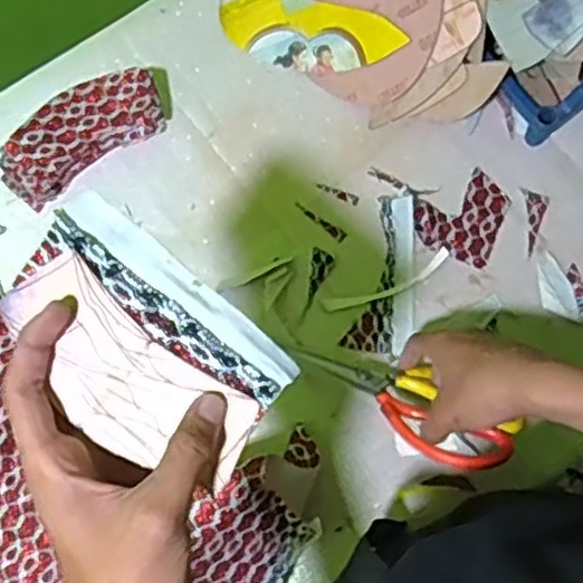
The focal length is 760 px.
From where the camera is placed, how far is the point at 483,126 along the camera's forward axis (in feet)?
2.422

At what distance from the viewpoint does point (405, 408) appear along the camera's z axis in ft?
2.005

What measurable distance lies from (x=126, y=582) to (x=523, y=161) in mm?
559

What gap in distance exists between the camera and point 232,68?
74.9 centimetres

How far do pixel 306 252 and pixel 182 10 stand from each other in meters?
0.280

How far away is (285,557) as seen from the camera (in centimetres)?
60.5

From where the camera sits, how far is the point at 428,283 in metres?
0.696

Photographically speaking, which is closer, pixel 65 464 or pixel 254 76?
pixel 65 464

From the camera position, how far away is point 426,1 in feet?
2.233

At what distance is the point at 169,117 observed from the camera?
736 millimetres

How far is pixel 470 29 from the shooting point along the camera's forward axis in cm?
67.4

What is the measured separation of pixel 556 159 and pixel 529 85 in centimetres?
7.6

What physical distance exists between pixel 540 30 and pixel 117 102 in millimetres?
378

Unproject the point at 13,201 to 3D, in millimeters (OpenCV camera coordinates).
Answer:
(-258, -84, 710)

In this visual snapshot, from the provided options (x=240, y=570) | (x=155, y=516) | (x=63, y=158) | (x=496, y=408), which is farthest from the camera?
(x=63, y=158)

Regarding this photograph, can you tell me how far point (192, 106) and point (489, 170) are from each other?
0.292 metres

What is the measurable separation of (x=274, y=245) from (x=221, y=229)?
0.169ft

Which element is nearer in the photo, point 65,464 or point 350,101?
point 65,464

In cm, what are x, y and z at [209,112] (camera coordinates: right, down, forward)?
(-8.0, -17.4, 73.9)

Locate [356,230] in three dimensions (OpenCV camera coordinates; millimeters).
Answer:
(61, -56, 708)

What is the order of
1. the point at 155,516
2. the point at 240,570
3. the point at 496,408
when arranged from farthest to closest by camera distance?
the point at 240,570
the point at 496,408
the point at 155,516

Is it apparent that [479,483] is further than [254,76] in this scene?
No

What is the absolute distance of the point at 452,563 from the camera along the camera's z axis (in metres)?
0.393
